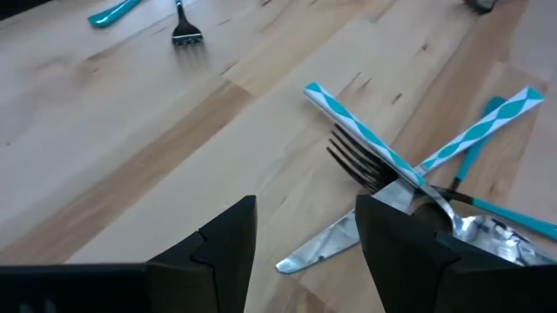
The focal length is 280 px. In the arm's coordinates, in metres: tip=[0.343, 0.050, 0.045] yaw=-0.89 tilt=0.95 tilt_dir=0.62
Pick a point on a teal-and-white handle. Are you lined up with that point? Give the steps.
Teal-and-white handle: at (528, 98)
Where the gripper would land, going straight down: (292, 249)
Error right in the picture ~ 0.174 m
Error up in the picture ~ 0.106 m
Picture right, in the arm's axes = (cos(yaw), sin(yaw)) = (cos(-0.89), sin(-0.89)) = (0.629, -0.777)
Picture up, in the arm's axes = (-sin(yaw), cos(yaw)) = (0.777, 0.629)
Move = error right * picture right + error up * picture up = 0.174 * (0.629, -0.777) + 0.106 * (0.777, 0.629) = (0.192, -0.069) m
New position = tip + move = (0.343, 0.050) + (0.192, -0.069) = (0.535, -0.019) m
Length of the move = sqrt(0.192**2 + (-0.069)**2) = 0.204 m
Lined up (within 0.02 m)? 0.204 >= 0.02, so no
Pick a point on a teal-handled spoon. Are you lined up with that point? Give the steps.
Teal-handled spoon: at (103, 18)
Where the gripper would land, going straight down: (292, 249)
Error right in the picture ~ -0.165 m
Error up in the picture ~ 0.198 m
Picture right, in the arm's axes = (cos(yaw), sin(yaw)) = (cos(-0.89), sin(-0.89)) = (0.629, -0.777)
Picture up, in the arm's axes = (-sin(yaw), cos(yaw)) = (0.777, 0.629)
Move = error right * picture right + error up * picture up = -0.165 * (0.629, -0.777) + 0.198 * (0.777, 0.629) = (0.050, 0.253) m
New position = tip + move = (0.343, 0.050) + (0.050, 0.253) = (0.393, 0.303) m
Length of the move = sqrt(0.050**2 + 0.253**2) = 0.258 m
Lined up (within 0.02 m)? 0.258 >= 0.02, so no
